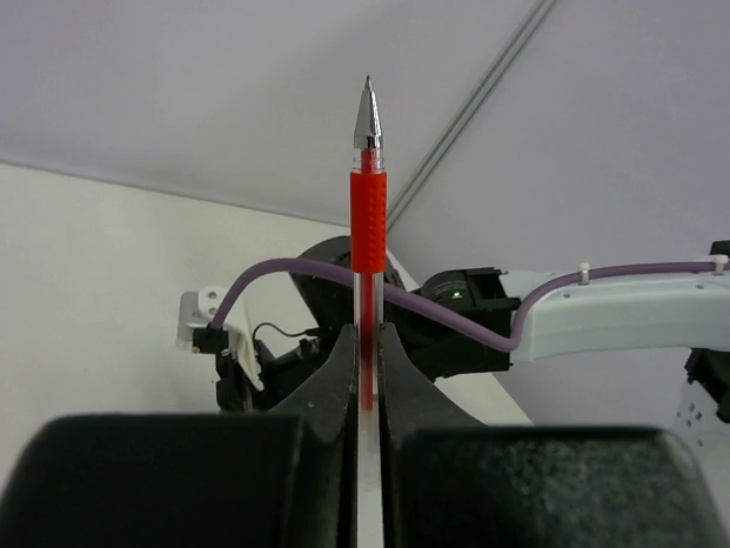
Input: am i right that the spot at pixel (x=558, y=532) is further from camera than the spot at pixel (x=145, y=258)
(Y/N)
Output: N
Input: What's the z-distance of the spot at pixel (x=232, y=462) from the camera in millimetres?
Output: It's roughly 33 mm from the lens.
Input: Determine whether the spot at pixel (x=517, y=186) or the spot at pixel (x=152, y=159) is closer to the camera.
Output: The spot at pixel (x=152, y=159) is the nearer one.
